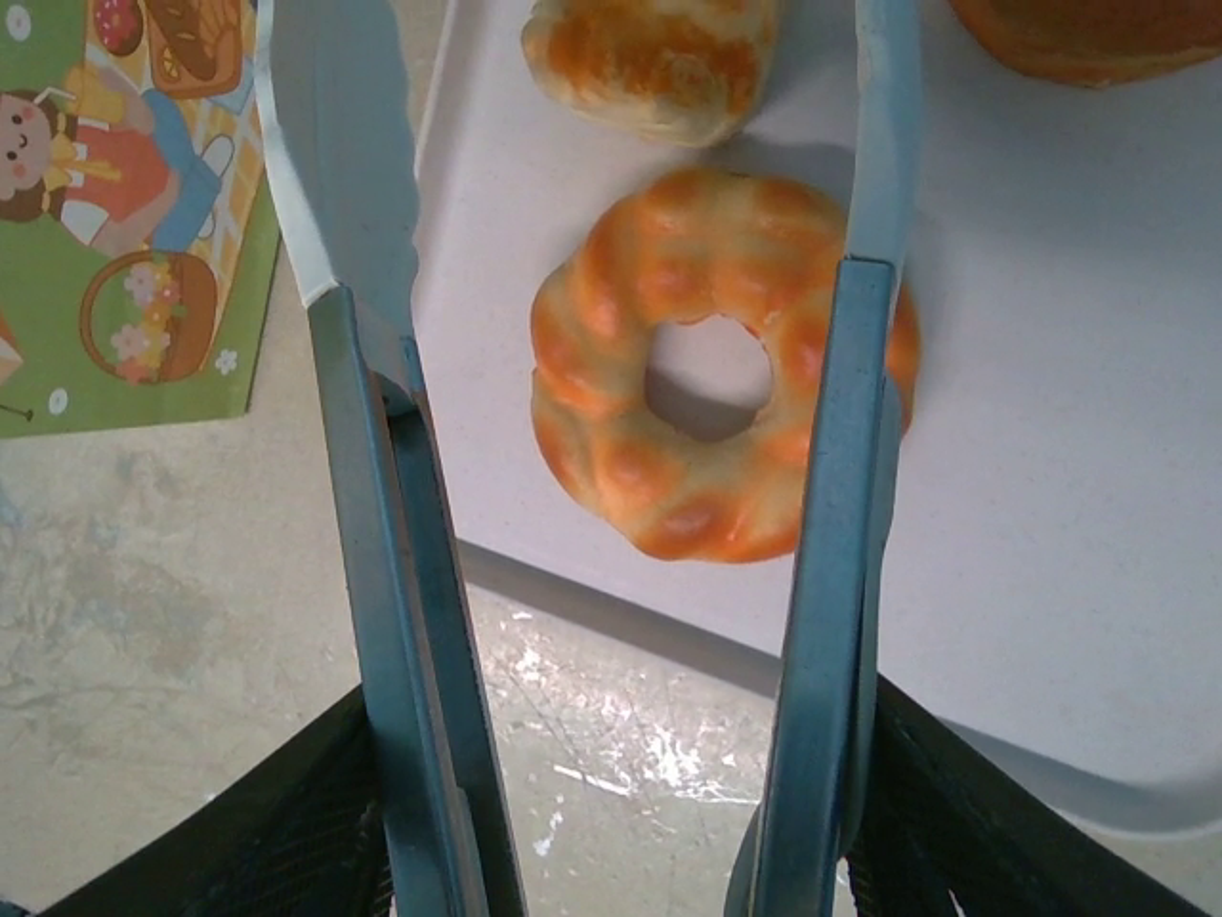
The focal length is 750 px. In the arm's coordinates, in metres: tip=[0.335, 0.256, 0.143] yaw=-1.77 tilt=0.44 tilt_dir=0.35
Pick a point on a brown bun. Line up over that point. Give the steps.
Brown bun: at (1089, 29)
Where the gripper would land: (719, 532)
Error right in the image ≈ 0.081 m
Error up in the image ≈ 0.115 m
Image right, in the arm's axes = (cos(yaw), sin(yaw)) = (cos(-1.77), sin(-1.77)) = (-0.198, -0.980)
Image up, in the arm's axes = (-sin(yaw), cos(yaw)) = (0.980, -0.198)
Move = error right × image right + error up × image up = 0.081 × (-0.198, -0.980) + 0.115 × (0.980, -0.198) = (0.097, -0.102) m
New position = tip + move = (0.335, 0.256) + (0.097, -0.102) = (0.432, 0.154) m
Length of the move = √(0.097² + (-0.102)²) = 0.141 m
Already lined up (within 0.02 m)? 0.141 ≥ 0.02, so no
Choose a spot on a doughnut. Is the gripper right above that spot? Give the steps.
Doughnut: at (659, 488)
Where the gripper would land: (719, 532)
Error right in the image ≈ -0.016 m
Error up in the image ≈ 0.012 m
Image right, in the arm's axes = (cos(yaw), sin(yaw)) = (cos(-1.77), sin(-1.77)) = (-0.198, -0.980)
Image up, in the arm's axes = (-sin(yaw), cos(yaw)) = (0.980, -0.198)
Move = error right × image right + error up × image up = -0.016 × (-0.198, -0.980) + 0.012 × (0.980, -0.198) = (0.015, 0.013) m
New position = tip + move = (0.335, 0.256) + (0.015, 0.013) = (0.350, 0.269) m
Length of the move = √(0.015² + 0.013²) = 0.01985 m
Lined up (within 0.02 m)? 0.01985 < 0.02, so yes
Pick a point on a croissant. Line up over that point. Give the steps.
Croissant: at (650, 58)
Where the gripper would land: (719, 532)
Error right in the image ≈ -0.014 m
Error up in the image ≈ 0.115 m
Image right, in the arm's axes = (cos(yaw), sin(yaw)) = (cos(-1.77), sin(-1.77)) = (-0.198, -0.980)
Image up, in the arm's axes = (-sin(yaw), cos(yaw)) = (0.980, -0.198)
Move = error right × image right + error up × image up = -0.014 × (-0.198, -0.980) + 0.115 × (0.980, -0.198) = (0.115, -0.009) m
New position = tip + move = (0.335, 0.256) + (0.115, -0.009) = (0.450, 0.247) m
Length of the move = √(0.115² + (-0.009)²) = 0.115 m
Already lined up (within 0.02 m)? 0.115 ≥ 0.02, so no
